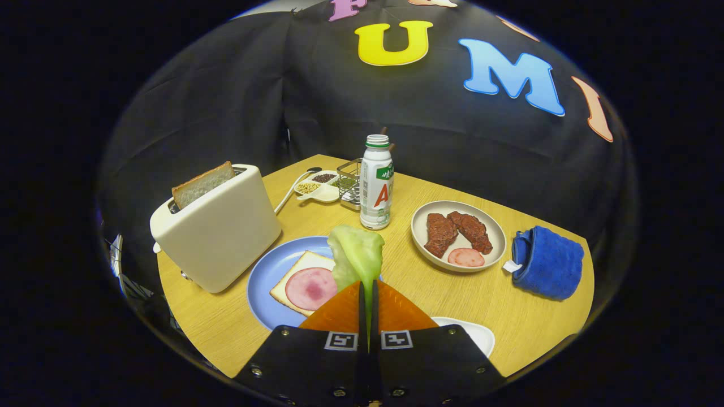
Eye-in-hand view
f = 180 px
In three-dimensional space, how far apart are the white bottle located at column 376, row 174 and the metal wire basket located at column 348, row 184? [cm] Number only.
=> 15.4
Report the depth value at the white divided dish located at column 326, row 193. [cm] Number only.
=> 49.7
